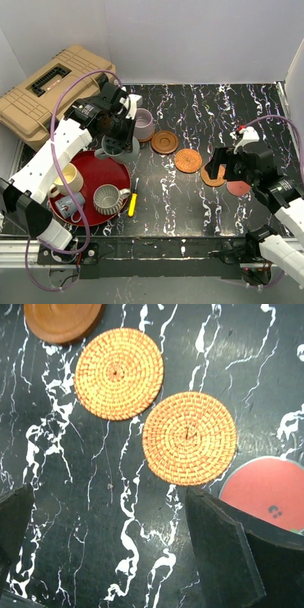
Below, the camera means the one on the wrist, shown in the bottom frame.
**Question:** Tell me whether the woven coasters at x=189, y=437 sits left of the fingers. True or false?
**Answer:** false

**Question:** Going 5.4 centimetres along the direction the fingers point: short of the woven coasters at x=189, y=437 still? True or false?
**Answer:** true

